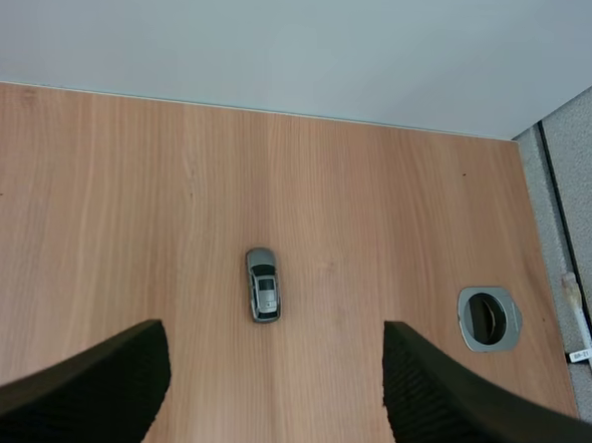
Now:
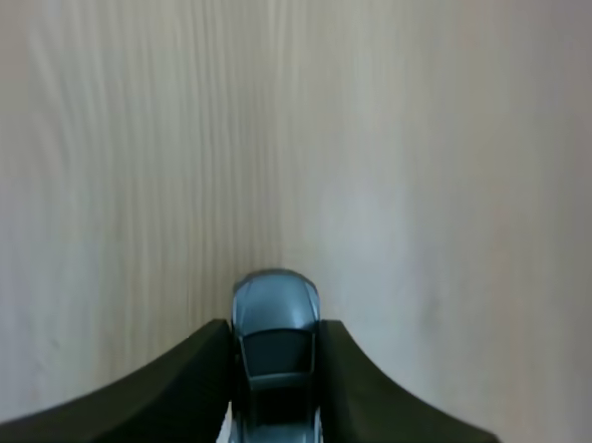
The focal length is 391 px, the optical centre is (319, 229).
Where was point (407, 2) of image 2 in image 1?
[322, 135]
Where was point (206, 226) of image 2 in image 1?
[234, 220]
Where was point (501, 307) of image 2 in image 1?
[363, 264]
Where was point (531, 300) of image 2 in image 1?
[378, 262]
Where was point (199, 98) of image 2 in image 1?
[234, 171]
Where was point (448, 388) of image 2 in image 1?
[337, 296]
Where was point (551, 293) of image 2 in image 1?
[388, 260]
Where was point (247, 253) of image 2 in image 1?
[250, 231]
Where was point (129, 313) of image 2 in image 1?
[203, 251]
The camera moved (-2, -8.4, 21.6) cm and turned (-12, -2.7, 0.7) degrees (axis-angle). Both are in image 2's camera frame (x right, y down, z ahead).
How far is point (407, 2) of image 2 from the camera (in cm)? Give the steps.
Same point in image 1: (322, 135)
Lens distortion: small
Corrected for the turn = (322, 135) rotated by (12, 2.7, -0.7) degrees = (340, 42)
Disparity in x = 340 - 407 = -67 px
Pixels from centre = 340 - 319 = 21 px
Depth = (focal length × move right - pixels from centre × move ahead) / disparity = (391 × (-2) - 21 × 21.6) / (-67) = (-782 - 453.6) / (-67) = -1235.6 / (-67) = 18.4 cm
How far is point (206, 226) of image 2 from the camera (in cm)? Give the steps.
Same point in image 1: (234, 220)
Lens distortion: small
Corrected for the turn = (234, 220) rotated by (12, 2.7, -0.7) degrees = (251, 138)
Disparity in y = 138 - 226 = -88 px
Pixels from centre = 138 - 229 = -91 px
Depth = (focal length × move down - pixels from centre × move ahead) / disparity = (391 × (-8.4) - (-91) × 21.6) / (-88) = (-3284.4 - (-1965.6)) / (-88) = -1318.8 / (-88) = 15.0 cm
